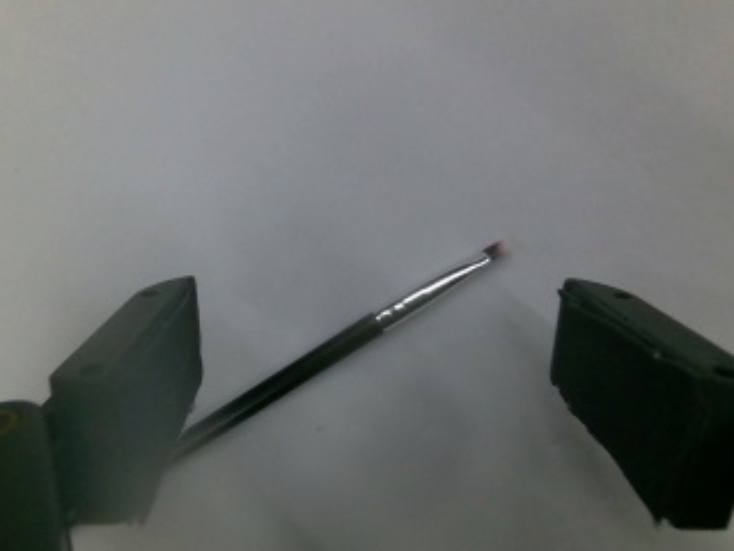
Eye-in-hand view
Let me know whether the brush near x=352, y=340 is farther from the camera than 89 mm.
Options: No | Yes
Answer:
Yes
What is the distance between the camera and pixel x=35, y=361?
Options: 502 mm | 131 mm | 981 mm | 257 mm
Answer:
131 mm
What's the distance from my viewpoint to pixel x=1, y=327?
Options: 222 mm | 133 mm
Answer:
133 mm
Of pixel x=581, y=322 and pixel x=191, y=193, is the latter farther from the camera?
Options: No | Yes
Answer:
Yes
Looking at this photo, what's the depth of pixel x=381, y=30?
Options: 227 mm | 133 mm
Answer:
133 mm
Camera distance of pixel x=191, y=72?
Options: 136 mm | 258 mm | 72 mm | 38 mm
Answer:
136 mm
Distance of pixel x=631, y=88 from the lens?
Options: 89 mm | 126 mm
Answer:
126 mm
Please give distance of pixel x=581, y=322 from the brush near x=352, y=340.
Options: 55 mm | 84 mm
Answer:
55 mm
